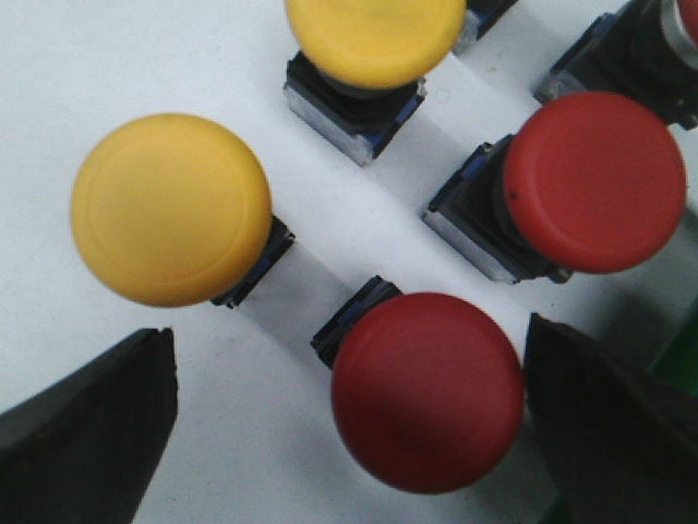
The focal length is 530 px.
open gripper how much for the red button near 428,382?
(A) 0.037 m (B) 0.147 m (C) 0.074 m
(A)

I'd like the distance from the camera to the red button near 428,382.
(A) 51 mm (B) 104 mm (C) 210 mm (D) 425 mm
(B)

